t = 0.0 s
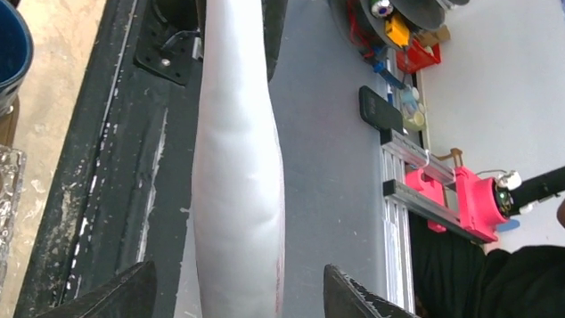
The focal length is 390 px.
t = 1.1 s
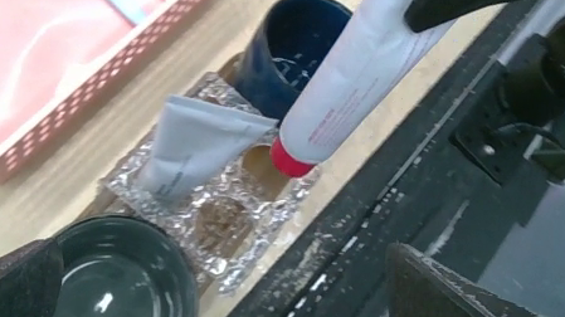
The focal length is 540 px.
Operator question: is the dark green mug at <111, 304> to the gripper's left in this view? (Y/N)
Y
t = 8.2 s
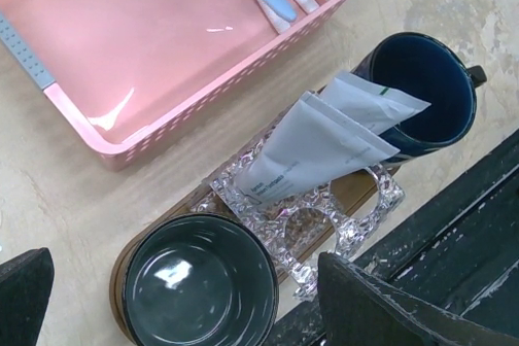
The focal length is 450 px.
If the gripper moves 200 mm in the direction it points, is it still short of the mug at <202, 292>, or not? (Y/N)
N
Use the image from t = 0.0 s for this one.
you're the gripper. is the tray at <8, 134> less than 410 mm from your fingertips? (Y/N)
Y
